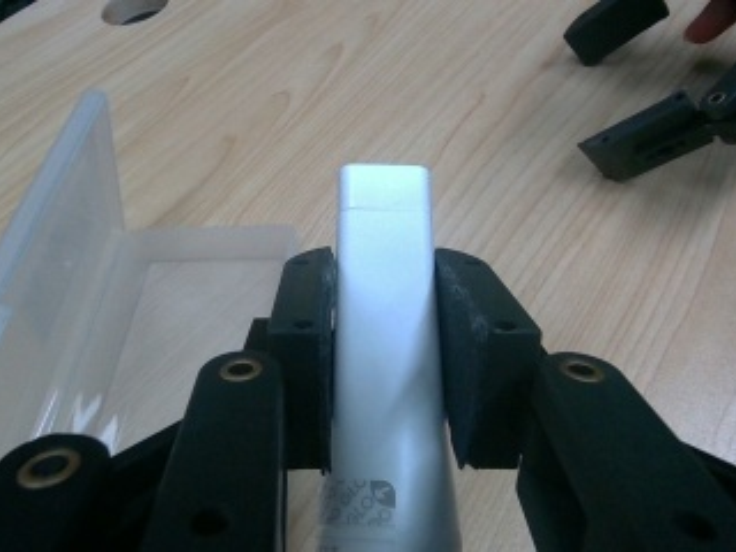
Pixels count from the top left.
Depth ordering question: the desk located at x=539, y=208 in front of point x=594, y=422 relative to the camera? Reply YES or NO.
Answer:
NO
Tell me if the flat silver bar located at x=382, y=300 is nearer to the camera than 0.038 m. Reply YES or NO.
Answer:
NO
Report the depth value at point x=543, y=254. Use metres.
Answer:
The camera is 0.199 m from point x=543, y=254.
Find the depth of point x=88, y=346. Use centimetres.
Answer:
That's 17.6 cm.
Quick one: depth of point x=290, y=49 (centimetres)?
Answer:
Its depth is about 29.3 cm.
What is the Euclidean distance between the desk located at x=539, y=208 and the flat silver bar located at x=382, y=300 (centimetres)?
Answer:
About 14.7 cm apart.
